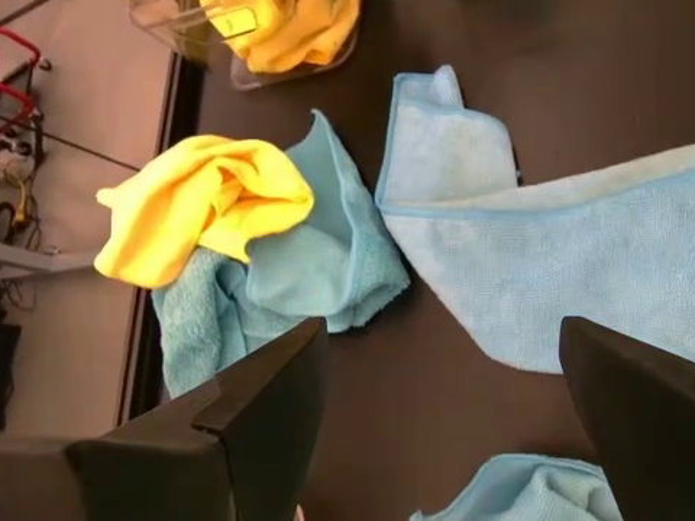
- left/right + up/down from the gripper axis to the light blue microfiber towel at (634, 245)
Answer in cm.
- Right 11.9 centimetres and down 2.3 centimetres
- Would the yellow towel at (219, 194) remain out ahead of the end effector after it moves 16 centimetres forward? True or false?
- True
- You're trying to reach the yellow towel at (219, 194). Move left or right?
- Left
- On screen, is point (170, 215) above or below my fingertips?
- Above
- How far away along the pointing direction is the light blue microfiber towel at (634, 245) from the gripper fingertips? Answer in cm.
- 15.2 centimetres
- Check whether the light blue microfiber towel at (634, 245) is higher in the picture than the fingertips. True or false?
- True
